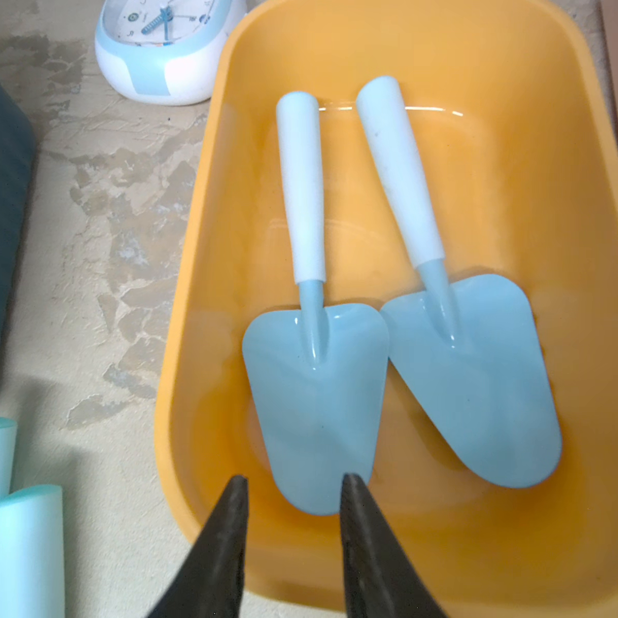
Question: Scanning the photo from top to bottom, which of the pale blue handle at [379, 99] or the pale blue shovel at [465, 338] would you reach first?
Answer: the pale blue handle

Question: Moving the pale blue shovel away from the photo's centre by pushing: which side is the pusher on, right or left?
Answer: left

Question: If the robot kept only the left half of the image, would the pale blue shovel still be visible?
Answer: no

